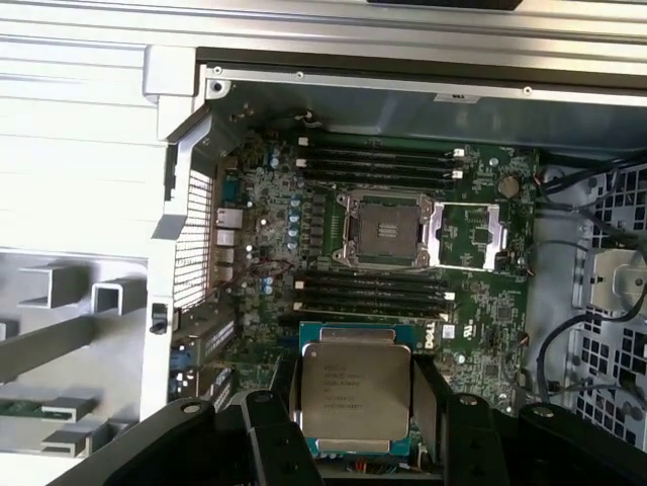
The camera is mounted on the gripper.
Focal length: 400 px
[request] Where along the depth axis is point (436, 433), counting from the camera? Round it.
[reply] Approx. 12 cm.
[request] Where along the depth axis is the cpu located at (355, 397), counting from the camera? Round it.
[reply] Approx. 16 cm.
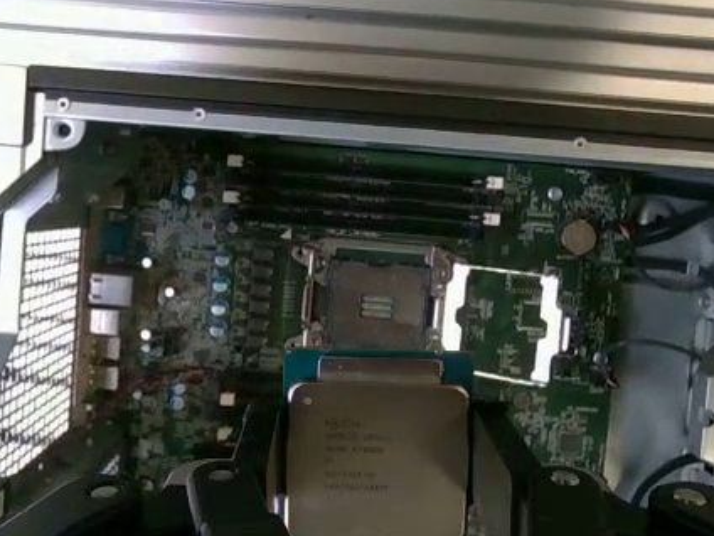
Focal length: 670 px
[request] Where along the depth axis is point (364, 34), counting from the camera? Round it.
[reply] Approx. 40 cm.
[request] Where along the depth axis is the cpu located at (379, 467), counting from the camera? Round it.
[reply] Approx. 16 cm.
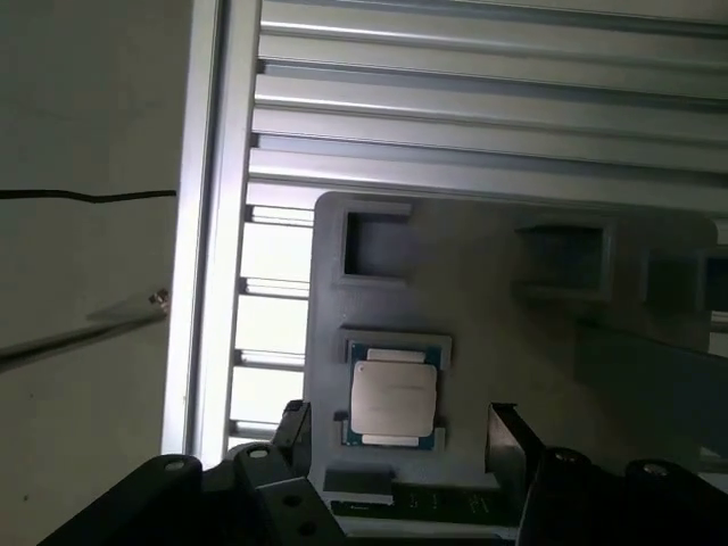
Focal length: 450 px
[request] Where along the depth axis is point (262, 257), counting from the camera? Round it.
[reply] Approx. 25 cm.
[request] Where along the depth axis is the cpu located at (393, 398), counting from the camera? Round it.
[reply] Approx. 23 cm.
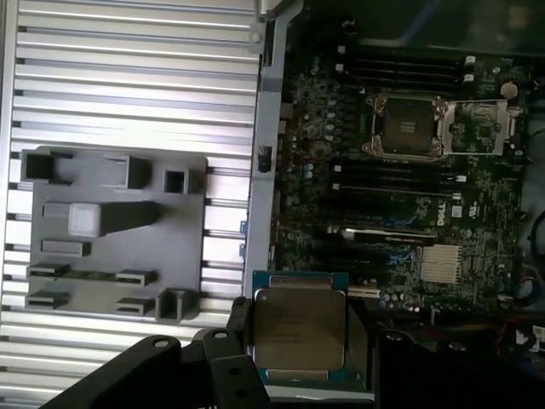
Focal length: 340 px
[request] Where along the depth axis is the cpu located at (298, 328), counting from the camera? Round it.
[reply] Approx. 16 cm.
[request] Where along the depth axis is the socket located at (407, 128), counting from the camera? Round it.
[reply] Approx. 39 cm.
